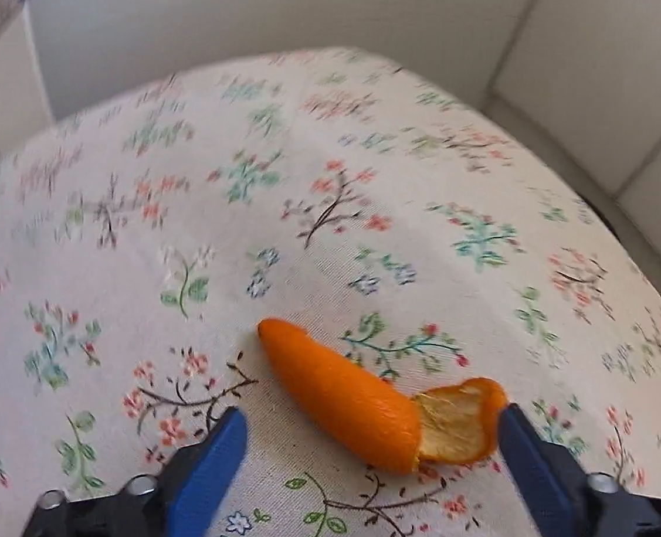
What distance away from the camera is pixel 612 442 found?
124 millimetres

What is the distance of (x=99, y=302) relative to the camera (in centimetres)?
14.3

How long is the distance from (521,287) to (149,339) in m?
0.176

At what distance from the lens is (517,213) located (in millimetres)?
194

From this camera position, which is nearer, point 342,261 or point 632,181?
point 342,261

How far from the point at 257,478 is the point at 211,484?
41 mm

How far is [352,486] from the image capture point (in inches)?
4.51

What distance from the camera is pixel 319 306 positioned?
15.0cm

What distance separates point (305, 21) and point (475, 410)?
508 millimetres

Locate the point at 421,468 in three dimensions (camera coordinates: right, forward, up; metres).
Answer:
(0.034, 0.120, -0.076)

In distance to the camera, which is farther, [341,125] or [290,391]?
[341,125]

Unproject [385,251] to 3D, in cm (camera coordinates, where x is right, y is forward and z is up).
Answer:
(2.5, 16.4, 0.8)

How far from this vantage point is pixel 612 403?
0.137 meters

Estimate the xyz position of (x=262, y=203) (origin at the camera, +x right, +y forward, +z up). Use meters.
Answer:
(-0.034, 0.177, 0.033)

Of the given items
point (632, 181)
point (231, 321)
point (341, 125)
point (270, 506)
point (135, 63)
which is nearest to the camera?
point (270, 506)

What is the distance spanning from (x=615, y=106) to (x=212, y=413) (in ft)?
2.611

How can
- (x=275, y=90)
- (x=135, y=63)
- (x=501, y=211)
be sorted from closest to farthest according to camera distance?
(x=501, y=211) → (x=275, y=90) → (x=135, y=63)

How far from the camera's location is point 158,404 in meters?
0.123

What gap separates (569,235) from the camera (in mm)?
193

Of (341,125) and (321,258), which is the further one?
(341,125)

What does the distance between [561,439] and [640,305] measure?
0.129m

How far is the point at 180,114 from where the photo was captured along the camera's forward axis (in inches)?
8.81

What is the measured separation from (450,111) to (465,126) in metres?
0.021
